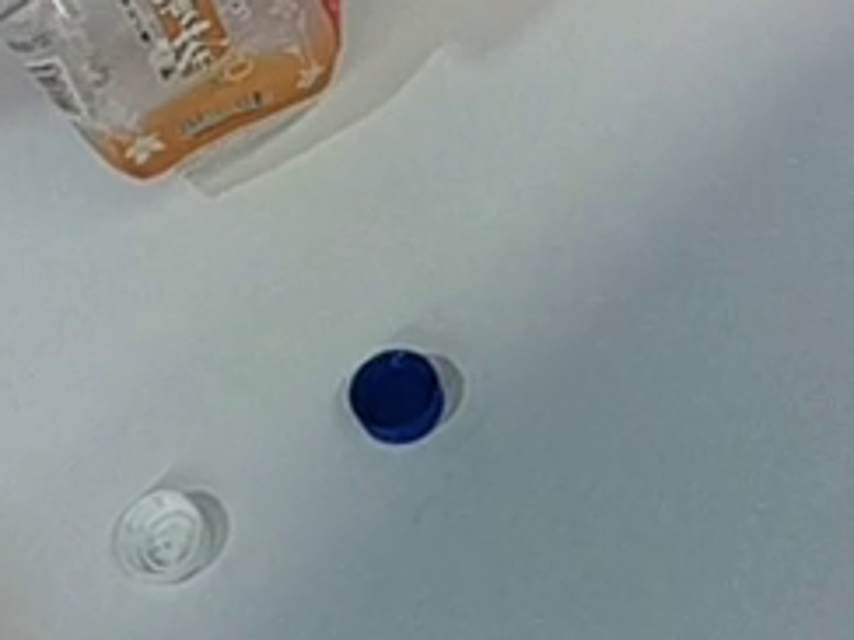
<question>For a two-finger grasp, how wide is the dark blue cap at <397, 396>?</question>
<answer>roughly 3.2 cm</answer>
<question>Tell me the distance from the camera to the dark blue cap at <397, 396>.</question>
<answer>roughly 39.9 cm</answer>
